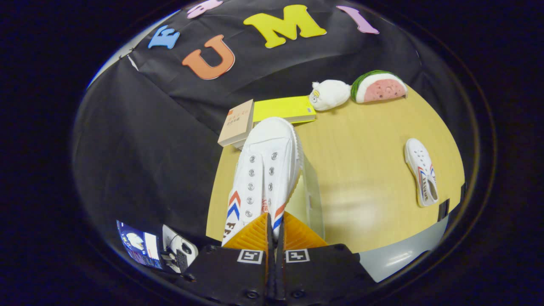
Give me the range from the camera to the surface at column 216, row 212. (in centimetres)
Roughly 50.6 centimetres.

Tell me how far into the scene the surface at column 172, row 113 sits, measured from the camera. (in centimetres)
Roughly 73.3 centimetres.

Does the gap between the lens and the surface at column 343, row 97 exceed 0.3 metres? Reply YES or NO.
YES.

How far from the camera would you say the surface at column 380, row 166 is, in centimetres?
Roughly 32.8 centimetres.

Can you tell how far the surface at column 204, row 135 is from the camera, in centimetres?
Roughly 94.5 centimetres.

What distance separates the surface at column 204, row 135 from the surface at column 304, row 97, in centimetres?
Roughly 78.5 centimetres.

